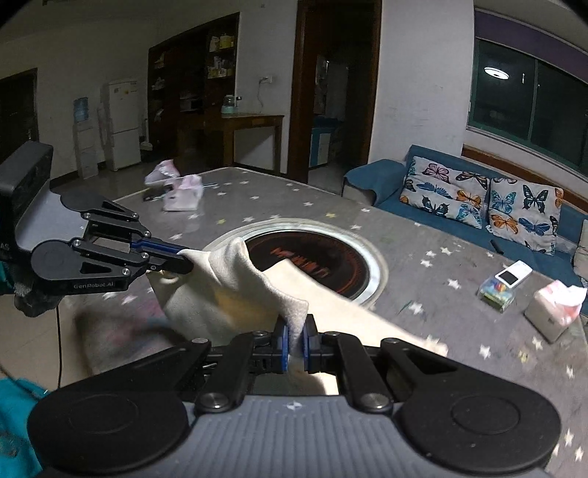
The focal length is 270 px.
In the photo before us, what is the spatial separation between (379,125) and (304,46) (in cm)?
112.8

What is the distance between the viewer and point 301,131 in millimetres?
2632

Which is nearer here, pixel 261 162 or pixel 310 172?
pixel 261 162

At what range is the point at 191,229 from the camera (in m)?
0.543

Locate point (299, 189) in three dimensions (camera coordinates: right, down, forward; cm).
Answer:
(1.8, -18.8, 78.6)

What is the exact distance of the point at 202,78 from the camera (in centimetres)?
304.1

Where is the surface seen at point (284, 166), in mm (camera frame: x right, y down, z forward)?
(-98, -930, 2795)

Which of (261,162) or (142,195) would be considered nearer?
(142,195)

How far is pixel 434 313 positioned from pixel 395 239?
0.752 feet

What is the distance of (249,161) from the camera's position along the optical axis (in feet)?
9.774

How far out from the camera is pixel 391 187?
65.79 inches

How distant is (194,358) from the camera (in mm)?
76

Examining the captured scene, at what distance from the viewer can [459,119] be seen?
163.4cm

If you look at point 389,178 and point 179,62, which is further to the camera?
point 179,62

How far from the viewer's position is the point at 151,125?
3781 millimetres

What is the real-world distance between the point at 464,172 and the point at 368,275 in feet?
5.701

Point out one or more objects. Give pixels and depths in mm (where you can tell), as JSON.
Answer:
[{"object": "round black hotplate", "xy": [316, 261], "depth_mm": 475}, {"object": "tissue box", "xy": [555, 313]}, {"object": "garment", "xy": [235, 291], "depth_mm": 178}, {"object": "phone", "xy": [513, 274], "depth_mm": 438}]

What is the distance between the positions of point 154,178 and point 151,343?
528 mm
